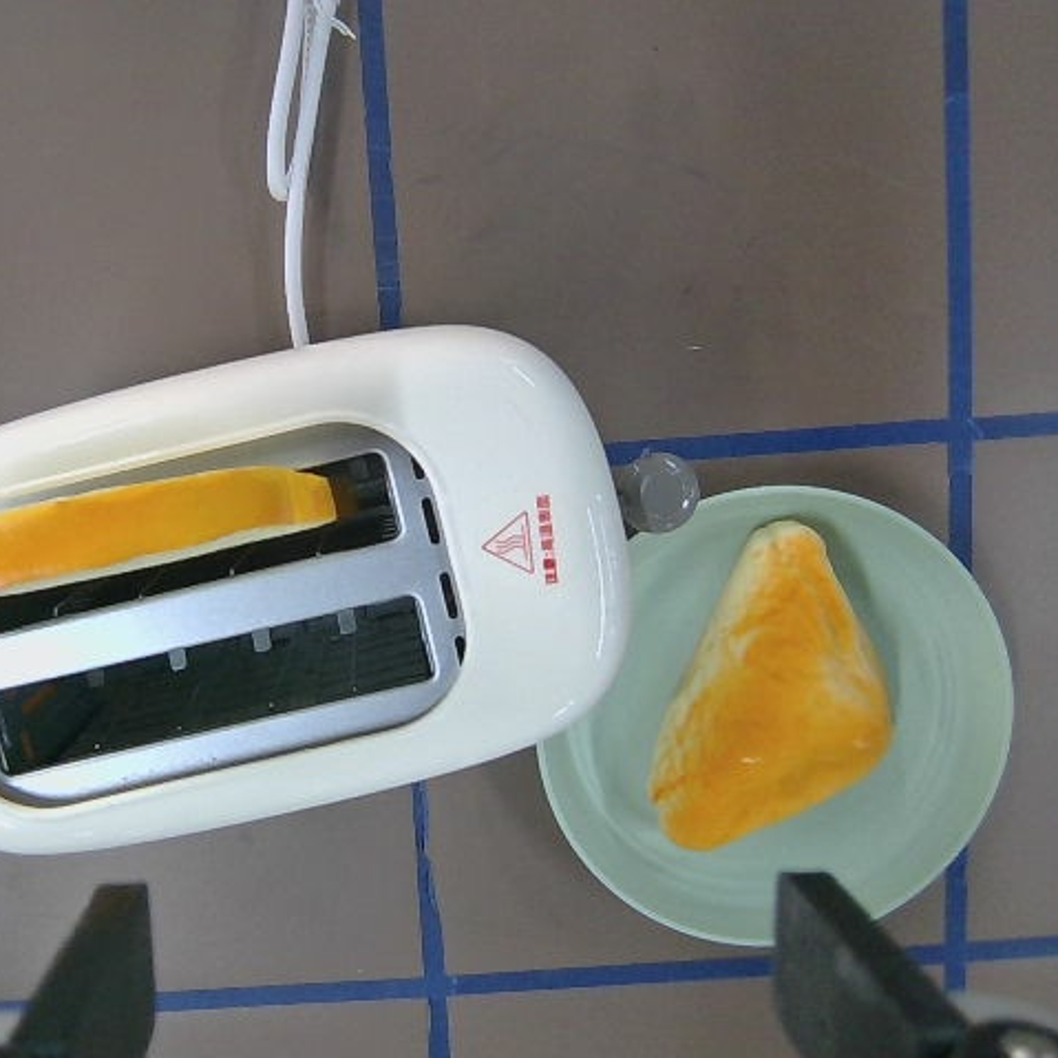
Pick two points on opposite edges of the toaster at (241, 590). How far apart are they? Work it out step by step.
Real size ≈ 12.9 cm
Endpoints: (190, 375), (293, 809)
Size in the image = sqrt((293 - 190)^2 + (809 - 375)^2) = 446 px
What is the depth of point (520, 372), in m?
0.28
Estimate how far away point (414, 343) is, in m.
0.28
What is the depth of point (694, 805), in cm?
42.2
